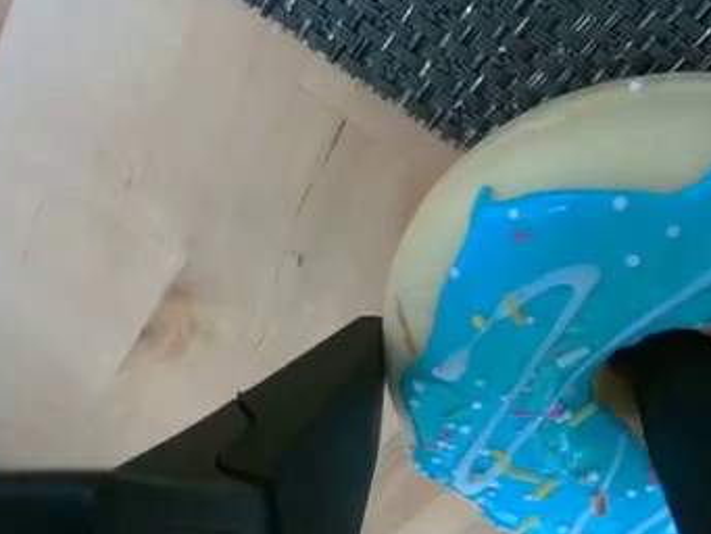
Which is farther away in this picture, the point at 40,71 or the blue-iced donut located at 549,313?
The point at 40,71.
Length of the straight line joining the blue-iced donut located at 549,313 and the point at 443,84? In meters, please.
0.040 meters.
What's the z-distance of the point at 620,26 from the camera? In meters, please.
0.091 meters.
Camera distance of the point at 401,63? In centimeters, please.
10.4 centimeters.
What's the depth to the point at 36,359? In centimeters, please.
17.6 centimeters.
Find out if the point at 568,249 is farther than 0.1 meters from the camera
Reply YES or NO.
NO.
